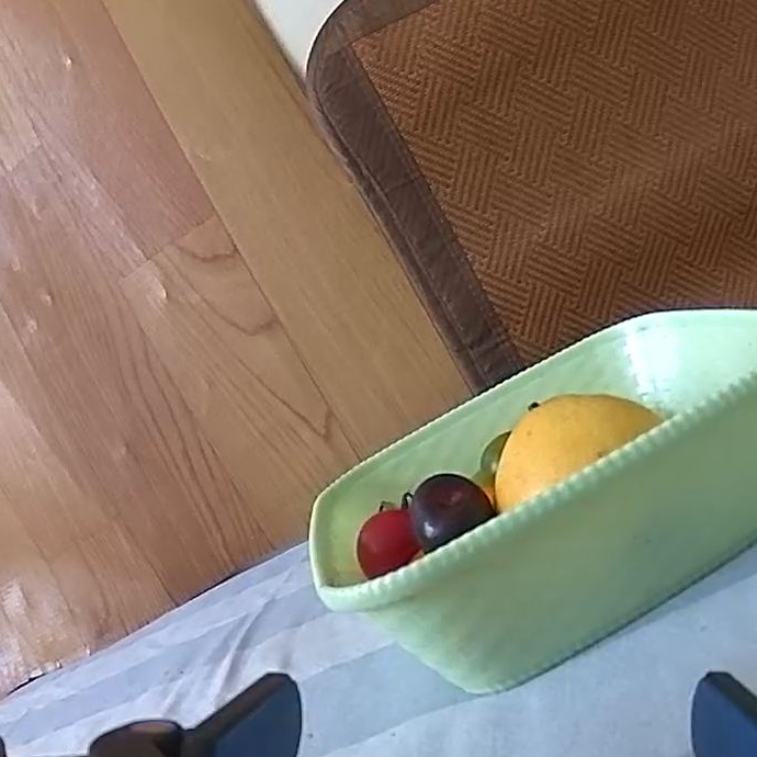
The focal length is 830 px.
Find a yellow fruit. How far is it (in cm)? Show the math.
Position in the image: (575, 430)
Edges: (496, 473), (626, 399)
Size in pixels = √((626 − 496)² + (473 − 399)²) = 150 px
Physical size ≈ 4.4 cm
Depth = focal length × physical size ÷ size in pixels = 830 × 4.4 ÷ 150 = 24.3 cm
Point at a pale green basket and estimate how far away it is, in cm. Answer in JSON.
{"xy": [556, 574], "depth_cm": 22.1}
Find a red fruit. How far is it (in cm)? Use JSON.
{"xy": [386, 539], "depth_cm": 28.6}
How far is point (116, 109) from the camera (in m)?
0.465
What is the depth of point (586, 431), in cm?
23.0
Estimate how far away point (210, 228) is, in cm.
49.8
